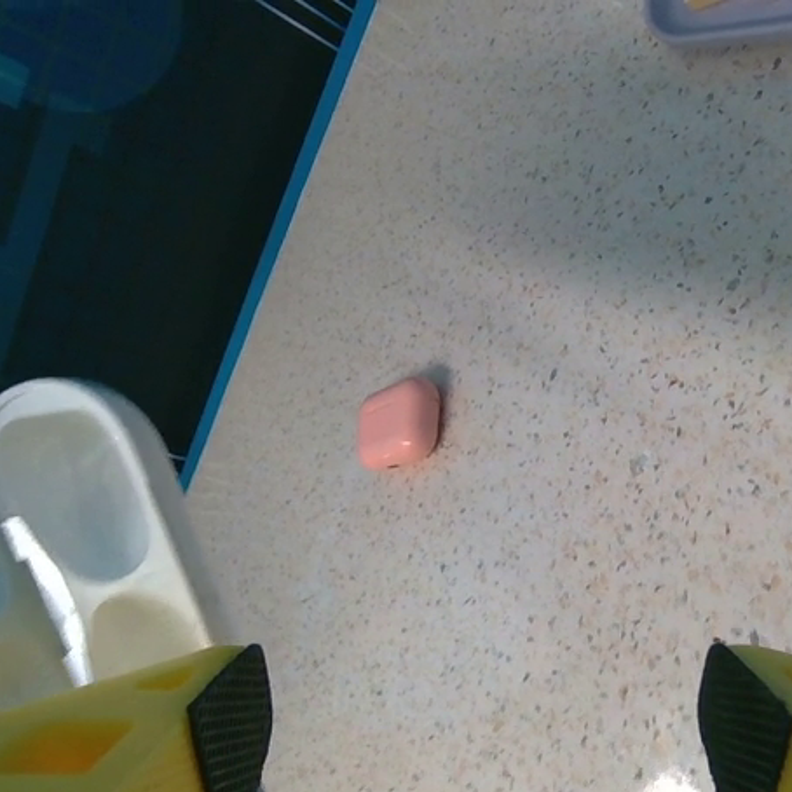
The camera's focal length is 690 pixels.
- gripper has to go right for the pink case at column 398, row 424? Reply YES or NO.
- NO
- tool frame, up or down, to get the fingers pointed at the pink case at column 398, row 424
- Down.
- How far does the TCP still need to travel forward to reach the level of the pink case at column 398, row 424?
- 0.240 m.
